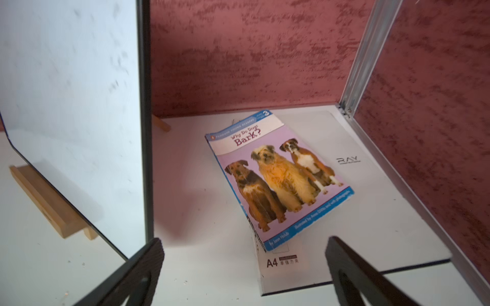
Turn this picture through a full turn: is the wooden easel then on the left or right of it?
left
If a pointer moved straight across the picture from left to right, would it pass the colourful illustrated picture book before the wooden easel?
no
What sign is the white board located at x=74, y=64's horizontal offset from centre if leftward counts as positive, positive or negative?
positive
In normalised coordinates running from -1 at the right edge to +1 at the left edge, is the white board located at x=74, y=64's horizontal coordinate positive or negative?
positive
